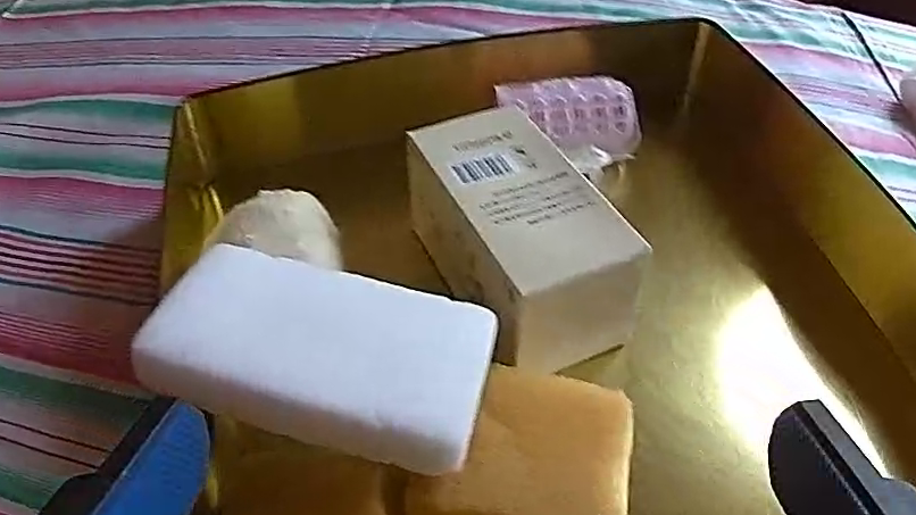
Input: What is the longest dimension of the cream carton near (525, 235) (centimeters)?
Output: About 11.1 cm.
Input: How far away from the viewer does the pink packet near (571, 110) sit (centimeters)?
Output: About 32.4 cm.
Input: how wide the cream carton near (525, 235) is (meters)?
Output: About 0.068 m.
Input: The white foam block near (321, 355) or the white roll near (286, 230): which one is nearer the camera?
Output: The white foam block.
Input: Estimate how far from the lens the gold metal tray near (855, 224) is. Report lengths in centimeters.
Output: About 27.7 cm.
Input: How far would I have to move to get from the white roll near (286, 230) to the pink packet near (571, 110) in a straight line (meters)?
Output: About 0.145 m.
